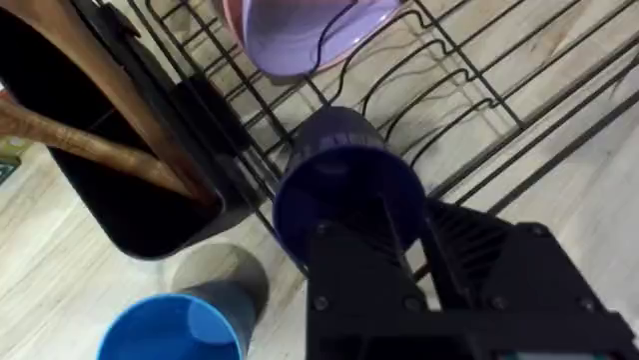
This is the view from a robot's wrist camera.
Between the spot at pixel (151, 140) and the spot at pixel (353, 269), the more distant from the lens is the spot at pixel (151, 140).
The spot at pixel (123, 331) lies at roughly 7.9 in from the camera.
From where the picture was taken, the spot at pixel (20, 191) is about 11.6 in away.
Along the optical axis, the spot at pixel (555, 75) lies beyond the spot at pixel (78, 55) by 5.9 in.
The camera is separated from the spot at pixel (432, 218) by 6.5 in.
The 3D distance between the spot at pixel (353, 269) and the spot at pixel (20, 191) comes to 12.0 in.
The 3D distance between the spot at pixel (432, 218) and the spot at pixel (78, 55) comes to 6.7 in.
